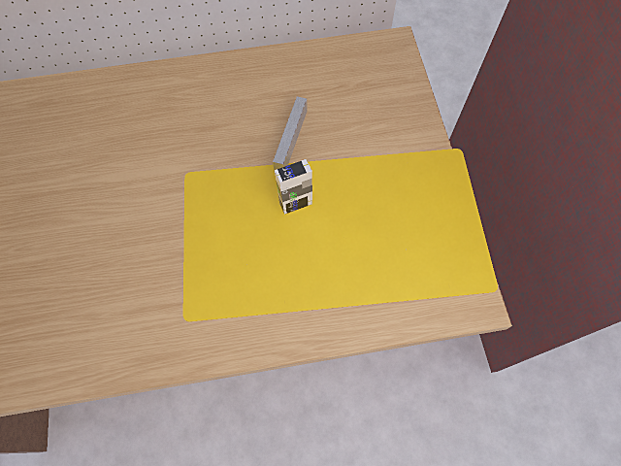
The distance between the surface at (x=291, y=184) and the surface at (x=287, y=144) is 12.6 centimeters.
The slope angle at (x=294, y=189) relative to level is 90 deg.
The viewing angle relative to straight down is 24 deg.
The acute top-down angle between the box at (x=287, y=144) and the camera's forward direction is 17 deg.
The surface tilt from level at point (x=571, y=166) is 90 deg.
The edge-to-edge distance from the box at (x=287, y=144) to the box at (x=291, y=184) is 5.0 centimeters.
